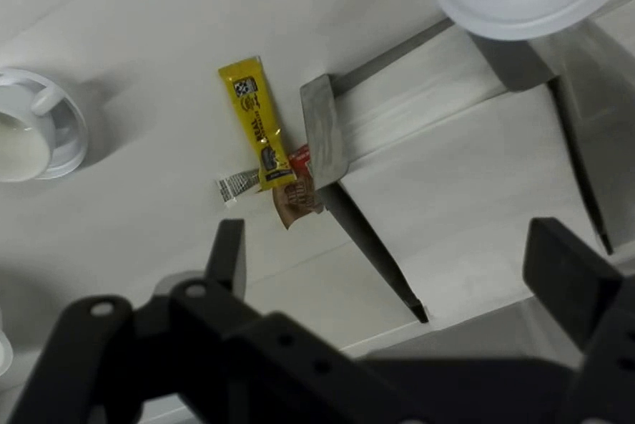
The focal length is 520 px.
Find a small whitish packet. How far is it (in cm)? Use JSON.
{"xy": [234, 185], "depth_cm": 41.4}
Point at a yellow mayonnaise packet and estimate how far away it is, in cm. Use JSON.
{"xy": [244, 74], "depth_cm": 36.5}
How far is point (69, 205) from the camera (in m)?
0.438
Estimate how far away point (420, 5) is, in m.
0.347
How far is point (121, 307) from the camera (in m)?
0.107
